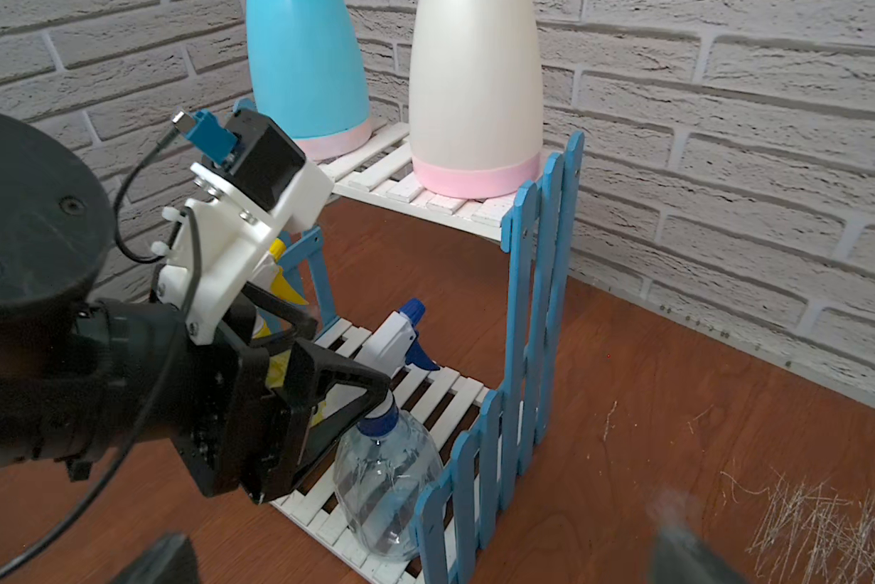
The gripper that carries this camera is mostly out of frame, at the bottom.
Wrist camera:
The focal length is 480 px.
Query: Is the light-blue container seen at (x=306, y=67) left or right of the robot hand? Tell me briefly.
Result: Left, as far as I can tell.
Query: How far ahead along the tool axis is the light-blue container from the TCP? Answer in a sentence.
Result: It's 29.4 centimetres.
Query: Homework: in the wrist camera image, how far above or below the gripper axis is the light-blue container? Tell me briefly.
Result: A correction of 6.6 centimetres up.
